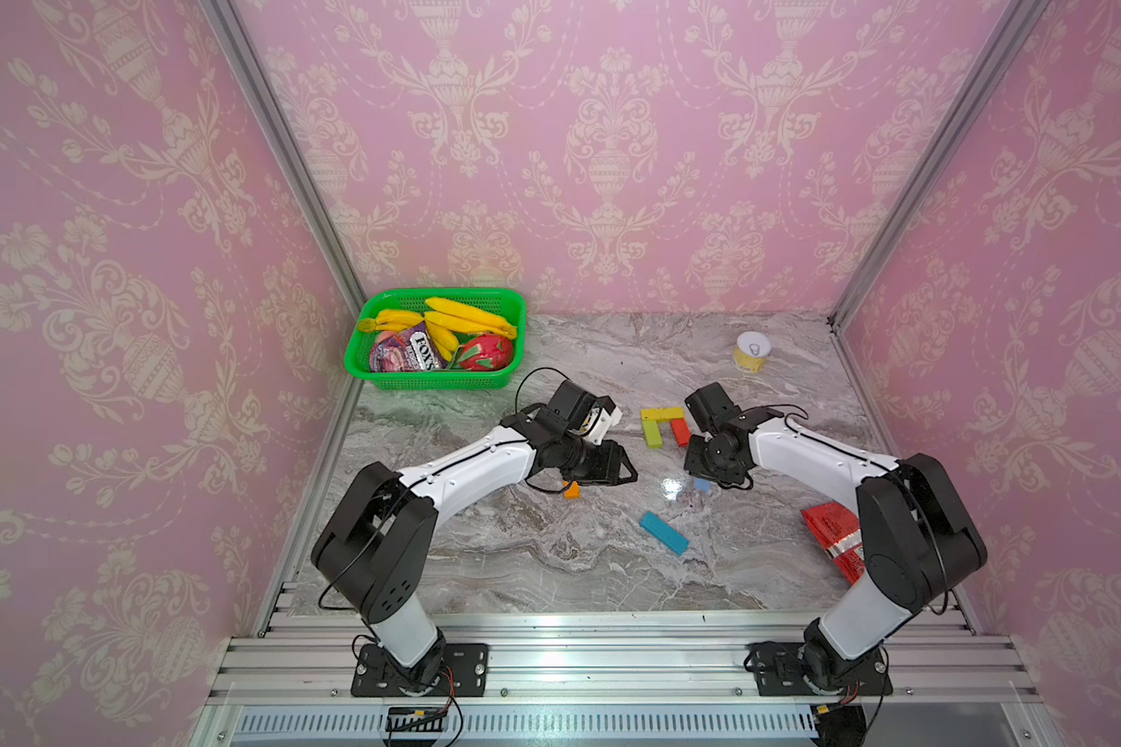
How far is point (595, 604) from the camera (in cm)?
81.9
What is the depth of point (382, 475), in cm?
48.9
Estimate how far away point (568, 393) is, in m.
0.707
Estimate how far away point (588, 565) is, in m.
0.858
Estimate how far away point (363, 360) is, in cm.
107.6
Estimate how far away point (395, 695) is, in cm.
73.3
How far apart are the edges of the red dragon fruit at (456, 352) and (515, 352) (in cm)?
12.6
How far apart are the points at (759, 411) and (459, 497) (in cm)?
43.1
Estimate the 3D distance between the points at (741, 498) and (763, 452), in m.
0.326
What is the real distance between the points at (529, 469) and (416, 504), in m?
0.187
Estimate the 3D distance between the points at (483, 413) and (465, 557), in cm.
30.5
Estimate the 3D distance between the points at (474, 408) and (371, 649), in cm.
47.2
